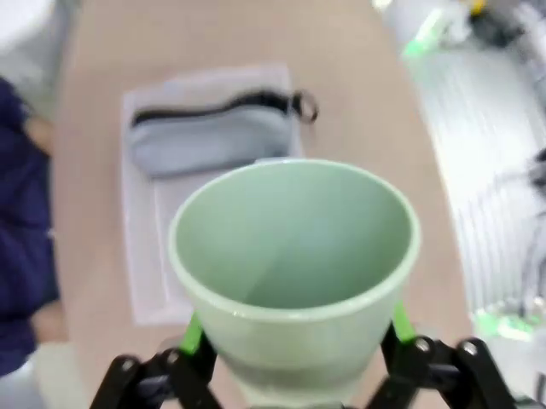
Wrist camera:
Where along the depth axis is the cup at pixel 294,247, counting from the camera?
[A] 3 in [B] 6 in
[B] 6 in
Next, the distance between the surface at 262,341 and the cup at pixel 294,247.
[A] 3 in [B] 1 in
[A] 3 in
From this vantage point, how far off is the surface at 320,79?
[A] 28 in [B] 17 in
[B] 17 in
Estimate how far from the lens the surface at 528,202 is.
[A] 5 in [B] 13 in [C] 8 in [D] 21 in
[D] 21 in
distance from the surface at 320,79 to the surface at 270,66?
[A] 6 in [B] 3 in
[B] 3 in
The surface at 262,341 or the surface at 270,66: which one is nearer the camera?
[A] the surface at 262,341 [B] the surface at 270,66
[A] the surface at 262,341
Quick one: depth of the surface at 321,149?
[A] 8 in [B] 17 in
[B] 17 in
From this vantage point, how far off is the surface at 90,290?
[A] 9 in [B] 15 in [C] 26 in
[B] 15 in
